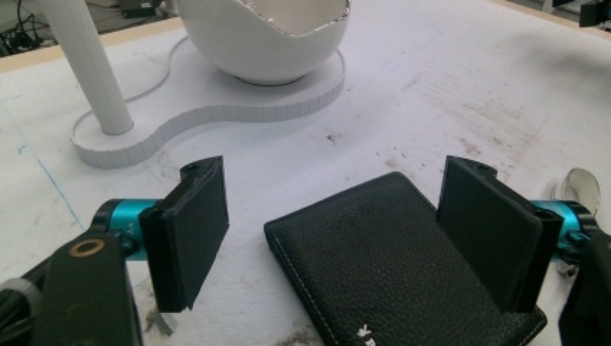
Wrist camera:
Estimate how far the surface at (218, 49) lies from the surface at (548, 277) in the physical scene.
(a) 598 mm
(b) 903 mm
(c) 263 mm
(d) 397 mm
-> c
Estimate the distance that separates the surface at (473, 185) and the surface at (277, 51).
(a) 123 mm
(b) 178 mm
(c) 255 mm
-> b
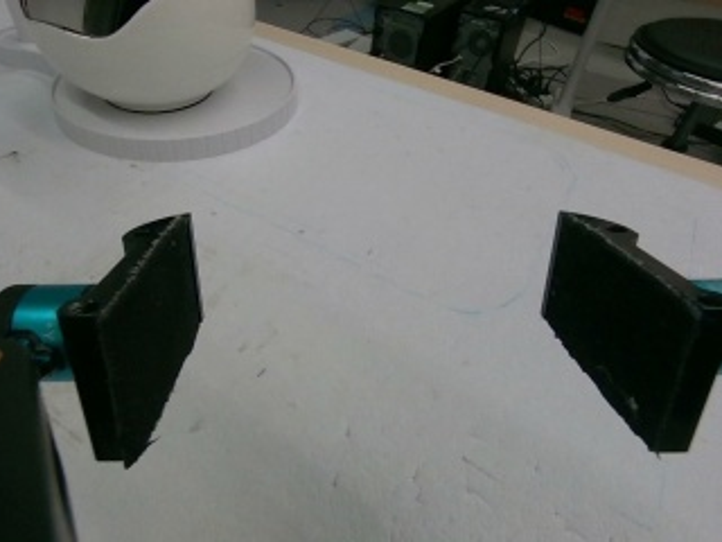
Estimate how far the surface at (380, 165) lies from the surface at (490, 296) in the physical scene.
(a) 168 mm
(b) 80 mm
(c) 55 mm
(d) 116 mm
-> d
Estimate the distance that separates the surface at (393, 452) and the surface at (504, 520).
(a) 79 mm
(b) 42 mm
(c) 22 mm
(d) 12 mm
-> b
